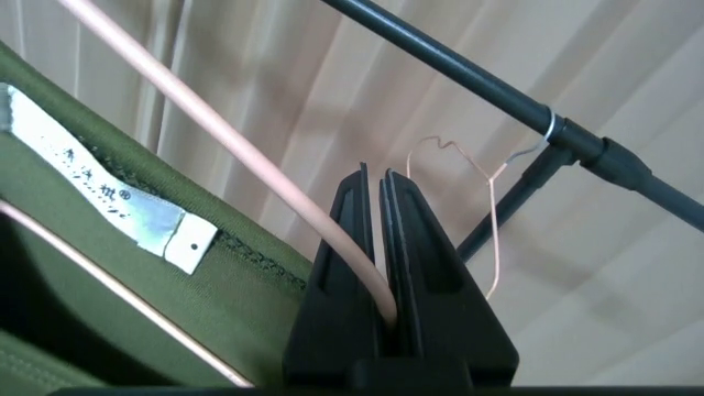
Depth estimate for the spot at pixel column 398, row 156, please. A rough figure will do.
Roughly 66 centimetres

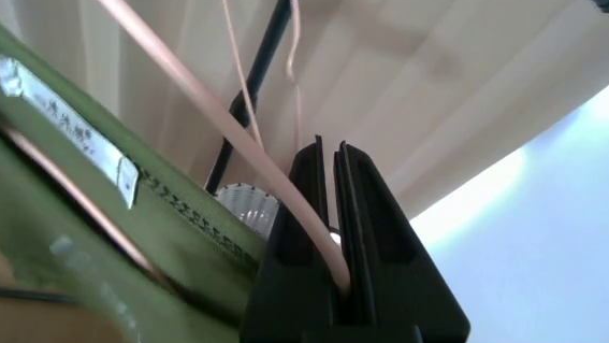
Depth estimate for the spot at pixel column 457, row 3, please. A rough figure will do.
Roughly 60 centimetres

